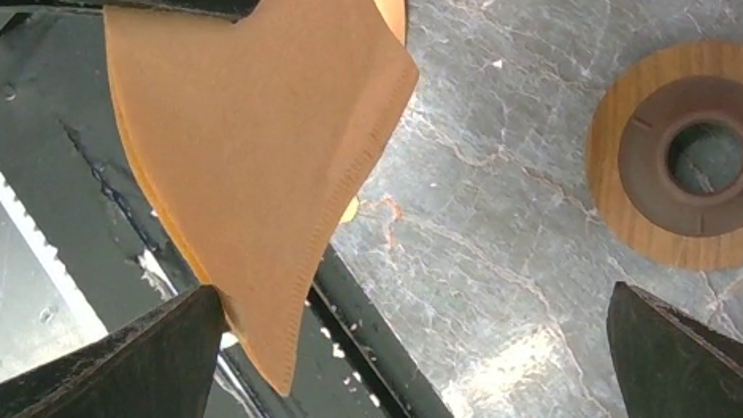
Input: Determine whether the gripper is lined up with the brown paper coffee filter located at column 262, row 99 to a tolerance of 20 mm. Answer in JSON.
Output: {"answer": false}
